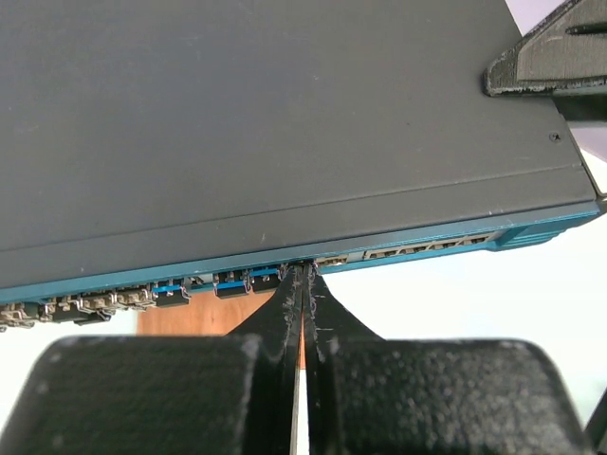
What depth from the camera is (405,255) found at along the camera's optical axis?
0.570 ft

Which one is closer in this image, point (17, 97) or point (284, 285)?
point (284, 285)

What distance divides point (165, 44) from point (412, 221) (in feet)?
0.486

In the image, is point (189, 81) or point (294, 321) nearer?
point (294, 321)

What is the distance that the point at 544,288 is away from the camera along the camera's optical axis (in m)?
0.441

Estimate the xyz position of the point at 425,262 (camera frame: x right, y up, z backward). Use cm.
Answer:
(14.7, -3.9, -45.8)

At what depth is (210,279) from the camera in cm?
16.2

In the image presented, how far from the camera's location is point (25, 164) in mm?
164

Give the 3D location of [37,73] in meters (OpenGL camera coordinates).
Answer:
(-0.133, 0.078, -0.182)

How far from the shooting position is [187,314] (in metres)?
0.434

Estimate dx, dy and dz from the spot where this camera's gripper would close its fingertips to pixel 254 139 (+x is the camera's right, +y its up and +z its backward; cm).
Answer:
(-2.1, 5.7, -1.2)

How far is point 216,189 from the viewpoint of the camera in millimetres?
154

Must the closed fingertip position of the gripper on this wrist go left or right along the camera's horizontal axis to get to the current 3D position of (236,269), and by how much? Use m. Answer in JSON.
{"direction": "left", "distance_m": 0.026}

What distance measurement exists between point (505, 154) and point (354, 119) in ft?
0.212

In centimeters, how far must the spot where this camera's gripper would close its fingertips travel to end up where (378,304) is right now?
31.3

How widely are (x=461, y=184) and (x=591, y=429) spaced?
1.349ft

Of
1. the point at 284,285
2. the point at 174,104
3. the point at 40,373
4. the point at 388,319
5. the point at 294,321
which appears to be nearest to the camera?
the point at 40,373

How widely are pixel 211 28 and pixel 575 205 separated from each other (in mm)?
183

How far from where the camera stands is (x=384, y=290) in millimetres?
447

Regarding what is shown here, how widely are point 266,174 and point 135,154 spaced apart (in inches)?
2.35

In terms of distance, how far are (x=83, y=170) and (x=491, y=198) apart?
172 millimetres

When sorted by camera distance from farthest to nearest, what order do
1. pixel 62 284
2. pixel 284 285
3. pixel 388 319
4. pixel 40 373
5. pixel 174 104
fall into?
pixel 388 319
pixel 174 104
pixel 62 284
pixel 284 285
pixel 40 373

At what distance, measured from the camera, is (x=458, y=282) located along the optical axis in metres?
0.447

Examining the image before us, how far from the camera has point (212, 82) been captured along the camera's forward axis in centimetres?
17.3

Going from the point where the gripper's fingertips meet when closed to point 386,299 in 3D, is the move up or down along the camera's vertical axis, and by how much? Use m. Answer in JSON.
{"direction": "down", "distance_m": 0.064}

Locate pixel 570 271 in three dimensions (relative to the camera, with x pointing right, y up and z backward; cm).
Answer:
(32.2, -5.0, -44.8)

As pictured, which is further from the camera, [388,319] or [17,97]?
[388,319]
